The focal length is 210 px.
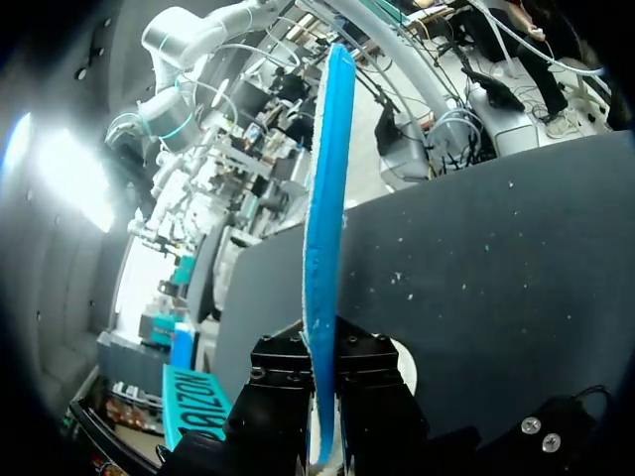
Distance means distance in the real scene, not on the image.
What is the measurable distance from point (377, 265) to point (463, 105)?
0.98 m

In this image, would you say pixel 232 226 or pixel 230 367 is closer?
pixel 230 367

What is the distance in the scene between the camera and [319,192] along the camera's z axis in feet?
0.20

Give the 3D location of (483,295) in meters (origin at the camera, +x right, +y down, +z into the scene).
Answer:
(0.120, 0.038, 0.121)

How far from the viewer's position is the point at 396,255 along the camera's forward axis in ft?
0.66

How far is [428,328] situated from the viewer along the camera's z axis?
14.6 cm

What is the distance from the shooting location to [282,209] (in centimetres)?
223.8

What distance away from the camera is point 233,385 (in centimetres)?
35.4

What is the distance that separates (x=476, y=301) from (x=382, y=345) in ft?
0.33

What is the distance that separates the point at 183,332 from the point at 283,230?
134.8 cm

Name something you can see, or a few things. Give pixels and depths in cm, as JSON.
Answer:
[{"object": "insole", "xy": [322, 228], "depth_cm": 6.4}]

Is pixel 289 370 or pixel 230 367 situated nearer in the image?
pixel 289 370

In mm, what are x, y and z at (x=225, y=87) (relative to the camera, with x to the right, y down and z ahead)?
(-2455, -3907, 3724)

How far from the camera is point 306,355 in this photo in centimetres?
7.4

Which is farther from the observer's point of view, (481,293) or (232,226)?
(232,226)

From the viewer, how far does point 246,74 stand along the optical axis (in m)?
3.39

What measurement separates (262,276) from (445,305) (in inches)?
14.24

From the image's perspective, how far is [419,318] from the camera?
0.512 ft
